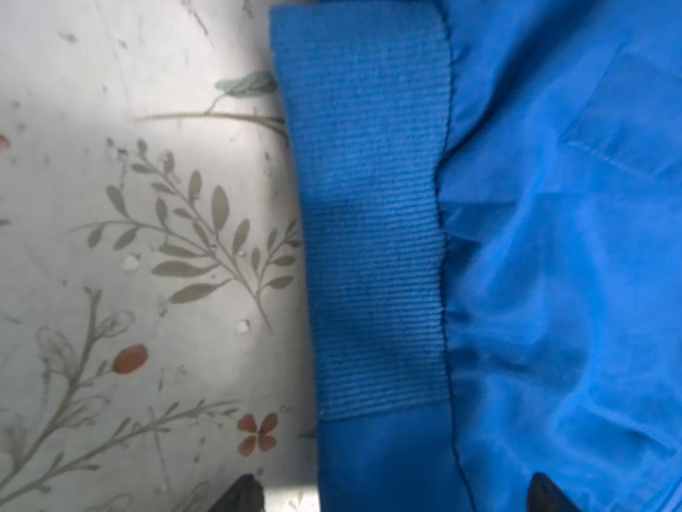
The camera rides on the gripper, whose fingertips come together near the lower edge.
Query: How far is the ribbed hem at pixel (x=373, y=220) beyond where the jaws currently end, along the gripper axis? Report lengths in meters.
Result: Close to 0.031 m.
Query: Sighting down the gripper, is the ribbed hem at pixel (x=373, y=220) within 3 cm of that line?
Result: No
